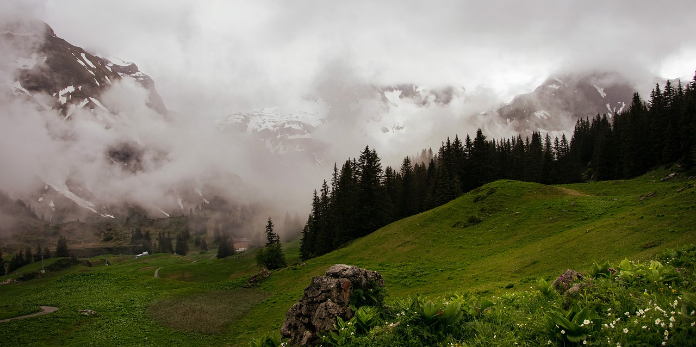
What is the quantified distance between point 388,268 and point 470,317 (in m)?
29.3

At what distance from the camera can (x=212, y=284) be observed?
47312 mm

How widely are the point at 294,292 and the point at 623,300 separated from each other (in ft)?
109

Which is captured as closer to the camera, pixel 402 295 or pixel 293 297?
pixel 402 295

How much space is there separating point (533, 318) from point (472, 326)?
159 centimetres

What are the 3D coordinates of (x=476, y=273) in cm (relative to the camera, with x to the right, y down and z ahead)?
(1138, 892, 2712)

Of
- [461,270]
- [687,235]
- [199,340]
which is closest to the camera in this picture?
[687,235]

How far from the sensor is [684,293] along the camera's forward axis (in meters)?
5.80

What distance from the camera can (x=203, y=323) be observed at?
2891 cm

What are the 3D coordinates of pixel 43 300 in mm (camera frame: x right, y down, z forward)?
(-37236, 15512, 37281)

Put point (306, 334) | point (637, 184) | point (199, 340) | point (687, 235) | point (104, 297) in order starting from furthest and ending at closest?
point (637, 184) → point (104, 297) → point (199, 340) → point (687, 235) → point (306, 334)

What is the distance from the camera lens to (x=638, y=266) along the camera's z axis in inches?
362

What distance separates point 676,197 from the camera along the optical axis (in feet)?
86.1

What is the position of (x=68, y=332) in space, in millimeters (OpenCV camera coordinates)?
(-24520, 13967, 26797)

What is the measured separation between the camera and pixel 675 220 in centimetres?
2230

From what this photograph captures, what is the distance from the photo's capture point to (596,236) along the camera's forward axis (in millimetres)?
25516

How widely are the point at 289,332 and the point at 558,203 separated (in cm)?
4397

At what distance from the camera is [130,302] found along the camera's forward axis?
3638 cm

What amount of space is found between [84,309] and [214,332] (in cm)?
1748

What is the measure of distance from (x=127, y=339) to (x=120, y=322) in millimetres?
5616

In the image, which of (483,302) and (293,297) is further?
(293,297)

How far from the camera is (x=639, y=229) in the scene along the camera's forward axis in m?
23.5

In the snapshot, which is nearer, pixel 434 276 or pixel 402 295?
pixel 402 295
